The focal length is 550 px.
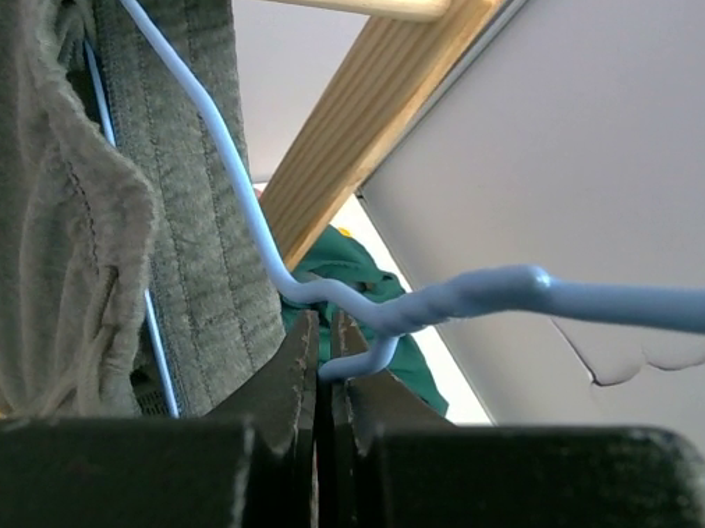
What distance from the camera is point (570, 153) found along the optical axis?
816 mm

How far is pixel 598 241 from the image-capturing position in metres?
0.810

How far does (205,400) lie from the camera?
23.9 centimetres

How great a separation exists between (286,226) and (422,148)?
2.295 feet

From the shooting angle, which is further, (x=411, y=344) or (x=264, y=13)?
(x=411, y=344)

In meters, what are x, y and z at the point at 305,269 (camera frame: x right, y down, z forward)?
(-0.051, 0.006, 0.588)

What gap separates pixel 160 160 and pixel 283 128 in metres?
0.627

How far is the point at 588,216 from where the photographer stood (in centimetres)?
81.5

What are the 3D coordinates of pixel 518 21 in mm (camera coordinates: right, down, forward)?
(257, -375, 830)

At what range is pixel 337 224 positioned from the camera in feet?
3.160

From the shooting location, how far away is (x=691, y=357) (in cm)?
75.2

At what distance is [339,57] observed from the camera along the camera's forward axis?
726 millimetres

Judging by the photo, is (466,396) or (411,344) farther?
(466,396)

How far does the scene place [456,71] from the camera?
89.6 cm

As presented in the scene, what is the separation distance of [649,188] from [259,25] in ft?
1.839

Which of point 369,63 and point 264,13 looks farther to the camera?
point 264,13

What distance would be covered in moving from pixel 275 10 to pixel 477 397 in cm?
68.3

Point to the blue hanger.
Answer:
[509,287]
